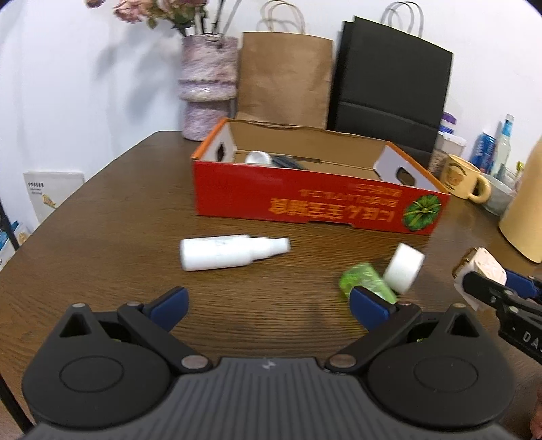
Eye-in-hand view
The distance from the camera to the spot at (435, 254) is 0.282 meters.
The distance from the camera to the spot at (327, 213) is 0.291 meters.
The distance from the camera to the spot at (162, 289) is 0.199 meters.
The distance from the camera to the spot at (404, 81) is 0.419 meters.
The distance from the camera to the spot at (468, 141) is 0.574 meters.
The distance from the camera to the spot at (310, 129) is 0.450 meters.
